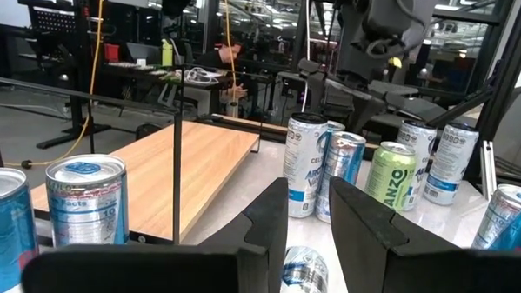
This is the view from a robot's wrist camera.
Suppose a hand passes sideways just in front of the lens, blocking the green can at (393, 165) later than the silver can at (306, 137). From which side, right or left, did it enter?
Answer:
left
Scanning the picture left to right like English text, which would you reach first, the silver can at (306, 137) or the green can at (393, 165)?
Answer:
the silver can
